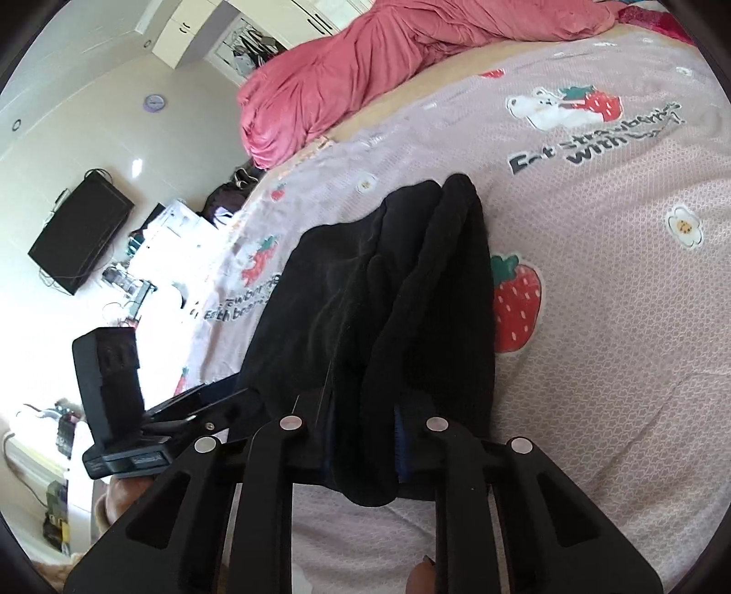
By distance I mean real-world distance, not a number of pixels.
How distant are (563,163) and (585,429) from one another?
213 millimetres

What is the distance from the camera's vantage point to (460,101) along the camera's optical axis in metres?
0.365

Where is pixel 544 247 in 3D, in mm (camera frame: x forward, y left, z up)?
(163, -125, 36)

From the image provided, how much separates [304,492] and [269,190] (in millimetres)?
768

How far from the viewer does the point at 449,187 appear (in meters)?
0.179

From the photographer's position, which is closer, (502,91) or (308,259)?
(308,259)

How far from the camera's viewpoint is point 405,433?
0.074 meters

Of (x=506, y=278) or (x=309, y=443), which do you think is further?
(x=506, y=278)

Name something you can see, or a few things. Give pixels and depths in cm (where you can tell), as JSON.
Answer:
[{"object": "wall television", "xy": [77, 238]}, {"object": "garment", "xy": [387, 283], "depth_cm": 13.5}]

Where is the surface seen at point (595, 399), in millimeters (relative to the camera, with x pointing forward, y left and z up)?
(96, -114, -49)

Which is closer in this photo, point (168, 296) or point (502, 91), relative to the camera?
point (502, 91)

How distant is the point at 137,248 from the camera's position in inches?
52.02

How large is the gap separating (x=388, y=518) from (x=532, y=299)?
0.159 metres

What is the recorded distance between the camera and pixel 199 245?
1.568m

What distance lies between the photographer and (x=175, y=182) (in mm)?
1739

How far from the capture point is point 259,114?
3.458 ft

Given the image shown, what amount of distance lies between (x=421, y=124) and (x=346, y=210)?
0.214 m

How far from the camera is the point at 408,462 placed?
6.3 centimetres
